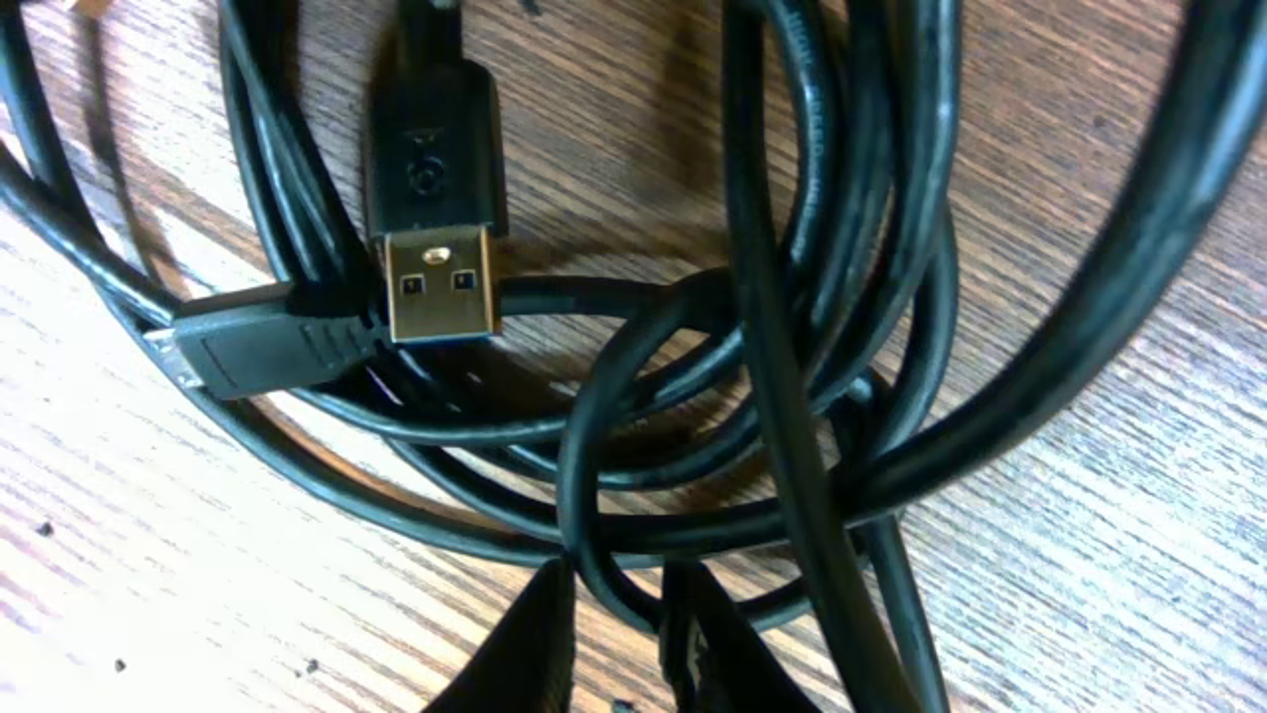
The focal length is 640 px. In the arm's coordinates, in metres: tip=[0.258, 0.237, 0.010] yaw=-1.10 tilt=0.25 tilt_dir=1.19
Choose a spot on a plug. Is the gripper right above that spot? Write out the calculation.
Plug: pixel (432, 127)
Going straight down, the gripper lands at: (638, 548)
Offset right in the image ≈ -0.031 m
Offset up in the image ≈ 0.066 m
Image right, in the arm's axes = (cos(yaw), sin(yaw)) = (cos(-1.10), sin(-1.10)) = (0.454, -0.891)
Image up, in the arm's axes = (-sin(yaw), cos(yaw)) = (0.891, 0.454)
Move = offset right × image right + offset up × image up = -0.031 × (0.454, -0.891) + 0.066 × (0.891, 0.454) = (0.045, 0.058) m
Goal = tip + move = (0.258, 0.237) + (0.045, 0.058) = (0.303, 0.295) m
Length of the move = √(0.045² + 0.058²) = 0.073 m
Lined up (within 0.02 m)? 0.073 ≥ 0.02, so no
